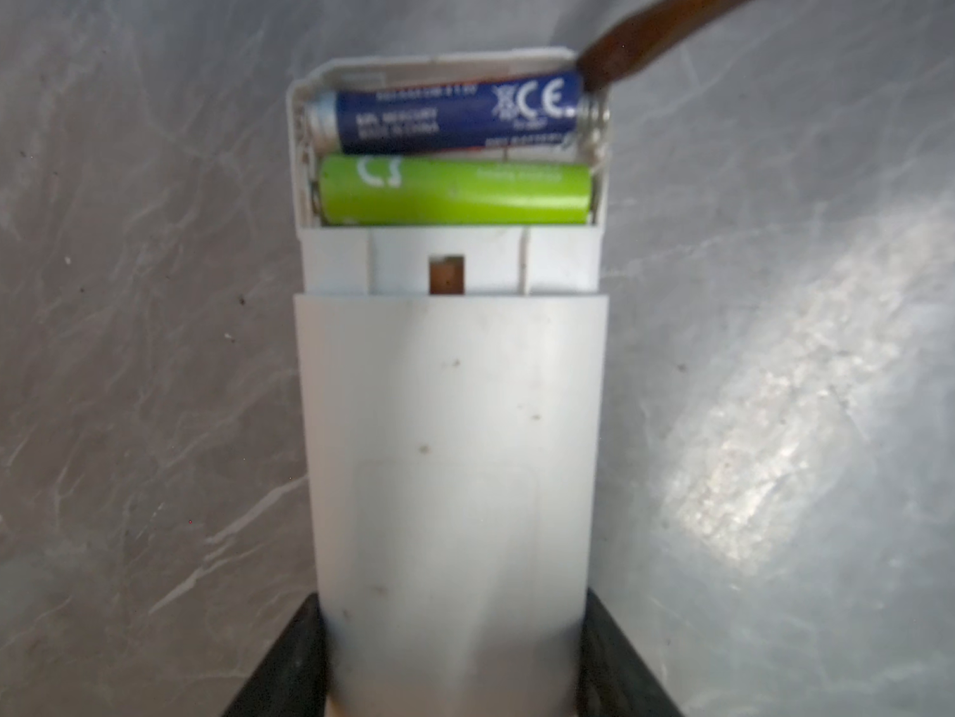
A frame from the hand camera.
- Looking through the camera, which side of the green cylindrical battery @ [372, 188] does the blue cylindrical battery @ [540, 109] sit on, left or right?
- Right
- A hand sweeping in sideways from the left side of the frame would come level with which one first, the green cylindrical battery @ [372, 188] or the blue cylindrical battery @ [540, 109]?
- The green cylindrical battery
